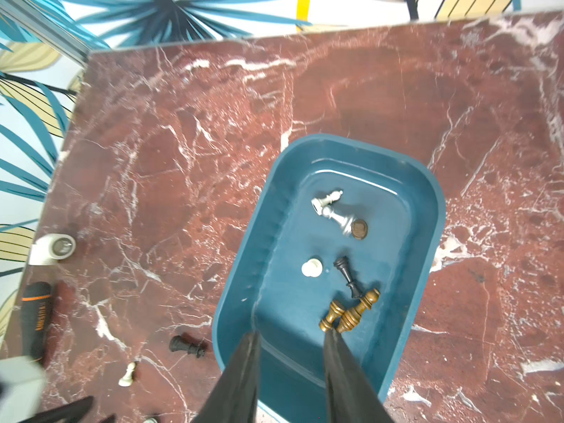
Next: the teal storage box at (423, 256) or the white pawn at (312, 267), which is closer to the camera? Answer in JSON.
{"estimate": "teal storage box"}
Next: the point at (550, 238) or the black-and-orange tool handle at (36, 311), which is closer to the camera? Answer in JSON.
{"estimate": "point at (550, 238)"}
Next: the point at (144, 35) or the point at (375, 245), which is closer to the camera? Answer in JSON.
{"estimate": "point at (375, 245)"}
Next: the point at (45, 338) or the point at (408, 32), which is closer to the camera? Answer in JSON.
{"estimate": "point at (408, 32)"}
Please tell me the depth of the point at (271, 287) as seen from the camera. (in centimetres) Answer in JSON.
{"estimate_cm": 29.4}
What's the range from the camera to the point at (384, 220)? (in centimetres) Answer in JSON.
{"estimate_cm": 26.4}
